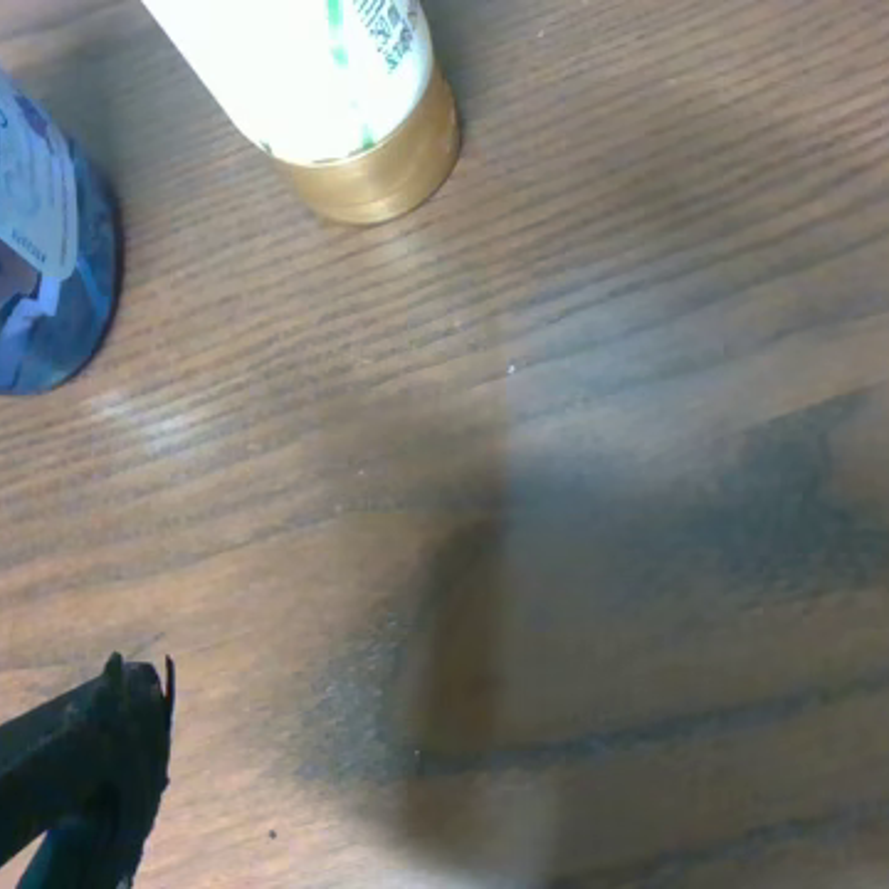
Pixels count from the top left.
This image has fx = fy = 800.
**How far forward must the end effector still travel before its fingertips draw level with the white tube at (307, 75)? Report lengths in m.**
0.096

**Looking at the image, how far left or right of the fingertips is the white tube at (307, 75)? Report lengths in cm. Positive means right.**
-4.9

